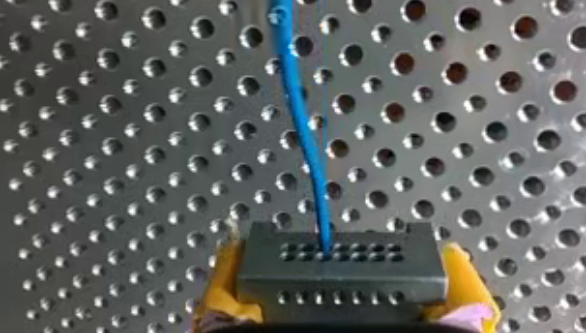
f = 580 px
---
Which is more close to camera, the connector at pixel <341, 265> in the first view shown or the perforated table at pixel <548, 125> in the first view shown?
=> the connector
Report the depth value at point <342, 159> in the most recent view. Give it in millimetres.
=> 244 millimeters
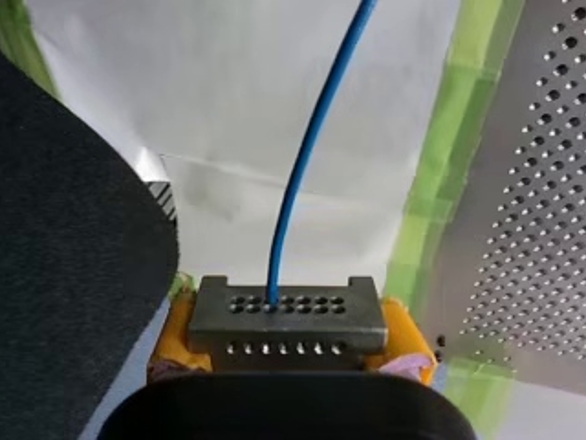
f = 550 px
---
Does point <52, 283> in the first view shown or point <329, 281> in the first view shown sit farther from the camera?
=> point <52, 283> in the first view shown
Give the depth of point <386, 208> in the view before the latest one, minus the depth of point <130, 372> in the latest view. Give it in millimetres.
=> -610 millimeters
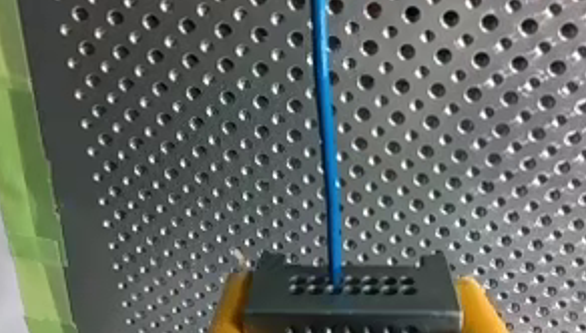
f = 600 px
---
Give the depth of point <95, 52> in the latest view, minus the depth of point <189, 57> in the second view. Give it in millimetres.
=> -133 millimeters
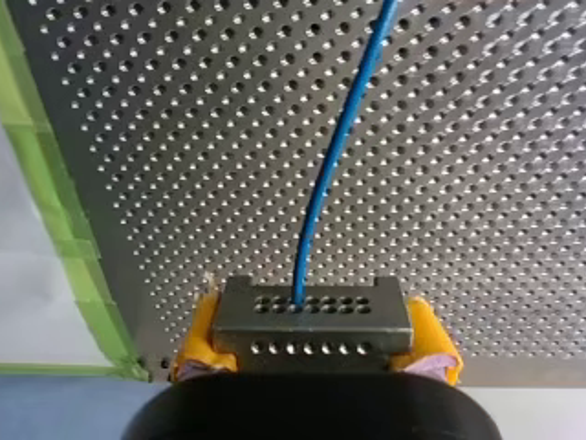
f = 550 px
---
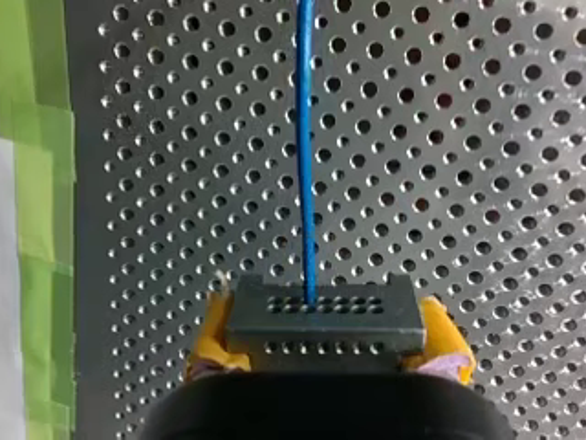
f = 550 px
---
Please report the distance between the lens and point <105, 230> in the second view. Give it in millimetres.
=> 573 millimeters
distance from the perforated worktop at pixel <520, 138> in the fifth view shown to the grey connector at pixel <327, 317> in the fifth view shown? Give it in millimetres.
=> 219 millimeters
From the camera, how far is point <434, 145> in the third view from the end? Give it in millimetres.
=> 355 millimeters
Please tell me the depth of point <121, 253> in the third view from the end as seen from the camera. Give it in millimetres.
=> 451 millimeters
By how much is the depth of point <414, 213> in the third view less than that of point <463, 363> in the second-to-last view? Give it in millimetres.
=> 238 millimeters
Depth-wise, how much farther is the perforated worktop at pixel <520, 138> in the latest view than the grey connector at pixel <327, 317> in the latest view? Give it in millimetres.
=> 176 millimeters
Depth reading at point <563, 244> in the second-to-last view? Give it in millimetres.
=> 492 millimeters
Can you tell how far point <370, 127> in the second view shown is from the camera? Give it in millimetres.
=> 483 millimeters
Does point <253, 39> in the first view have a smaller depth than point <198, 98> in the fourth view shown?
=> yes
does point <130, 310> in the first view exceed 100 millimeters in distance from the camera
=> yes
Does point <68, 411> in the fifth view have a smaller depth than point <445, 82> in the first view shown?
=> no
